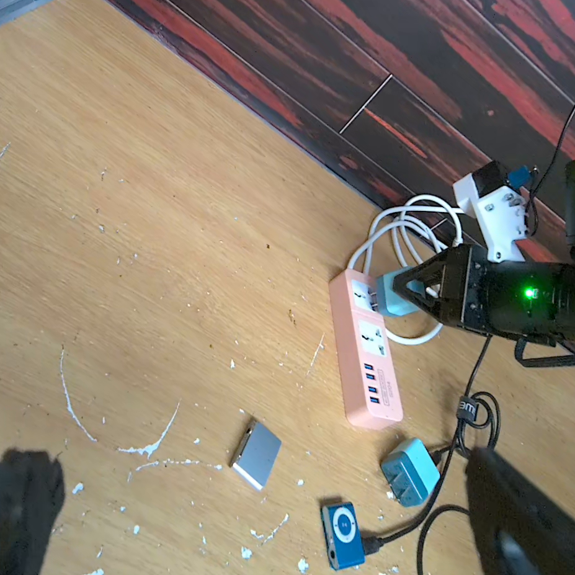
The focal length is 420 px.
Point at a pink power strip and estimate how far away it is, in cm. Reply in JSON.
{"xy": [369, 353], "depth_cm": 42.9}
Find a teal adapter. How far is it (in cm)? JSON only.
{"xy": [412, 471], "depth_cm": 38.2}
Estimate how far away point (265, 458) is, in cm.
33.3
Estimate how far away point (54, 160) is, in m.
0.392
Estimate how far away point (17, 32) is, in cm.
45.7
